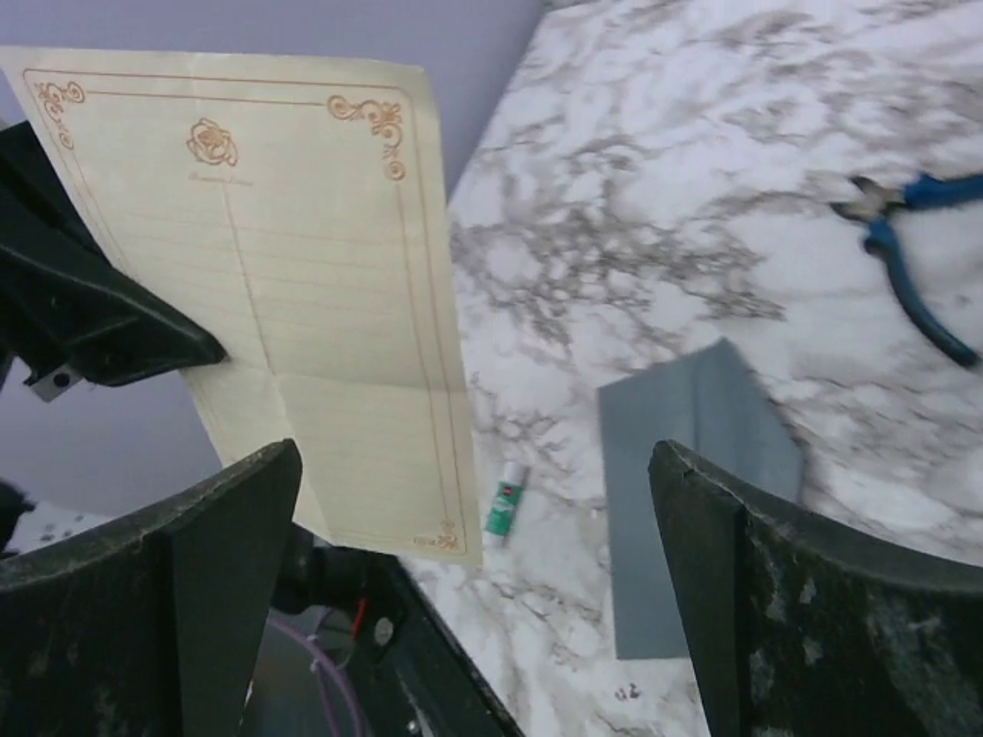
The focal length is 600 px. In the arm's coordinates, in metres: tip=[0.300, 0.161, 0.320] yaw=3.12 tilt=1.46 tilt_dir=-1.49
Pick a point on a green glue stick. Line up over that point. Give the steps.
Green glue stick: at (513, 476)
Spot straight below the gripper: (874, 605)
Gap right in the image: about -0.263 m
Gap up in the image: about 0.151 m
Image right, in the arm's axes = (cos(yaw), sin(yaw)) = (cos(3.12), sin(3.12)) = (-1.000, 0.022)
Image up, in the arm's axes = (-sin(yaw), cos(yaw)) = (-0.022, -1.000)
Move = gap right * image right + gap up * image up = -0.263 * (-1.000, 0.022) + 0.151 * (-0.022, -1.000) = (0.260, -0.157) m
New position = tip + move = (0.300, 0.161) + (0.260, -0.157) = (0.560, 0.004) m
Distance to move = sqrt(0.260^2 + (-0.157)^2) = 0.304 m
Already lined up (within 0.02 m)? 0.304 >= 0.02, so no
